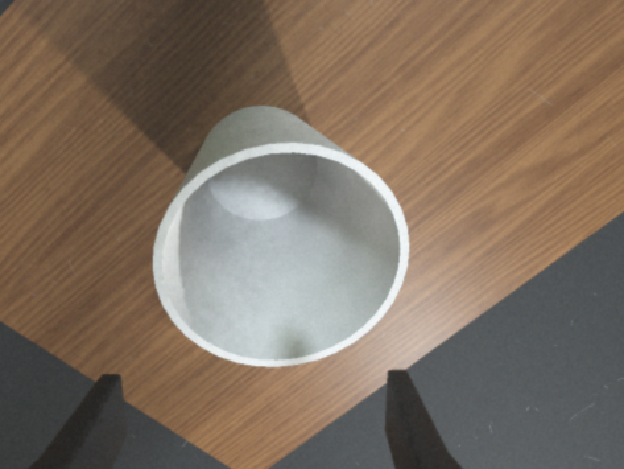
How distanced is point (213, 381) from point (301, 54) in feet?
0.649

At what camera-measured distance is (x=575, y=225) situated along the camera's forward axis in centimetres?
31.8

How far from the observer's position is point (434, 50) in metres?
0.257

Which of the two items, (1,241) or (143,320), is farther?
(143,320)

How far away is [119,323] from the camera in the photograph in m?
0.297

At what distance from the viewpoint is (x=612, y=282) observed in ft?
1.134

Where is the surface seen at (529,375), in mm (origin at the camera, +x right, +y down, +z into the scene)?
(149, 97, 373)

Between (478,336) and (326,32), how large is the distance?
0.699ft

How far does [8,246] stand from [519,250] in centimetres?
27.9

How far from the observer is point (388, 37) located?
0.822ft

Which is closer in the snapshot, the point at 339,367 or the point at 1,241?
the point at 1,241

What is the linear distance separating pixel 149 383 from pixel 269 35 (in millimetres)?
211

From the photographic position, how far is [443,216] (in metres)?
0.300

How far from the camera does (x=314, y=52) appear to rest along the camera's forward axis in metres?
0.248

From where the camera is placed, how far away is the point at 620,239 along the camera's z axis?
0.331 meters

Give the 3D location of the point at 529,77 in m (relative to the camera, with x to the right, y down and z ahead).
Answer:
(0.108, -0.078, 0.271)

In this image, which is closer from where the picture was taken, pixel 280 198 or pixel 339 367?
pixel 280 198

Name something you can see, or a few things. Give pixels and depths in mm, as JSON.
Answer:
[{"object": "cup", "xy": [279, 243], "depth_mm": 261}]
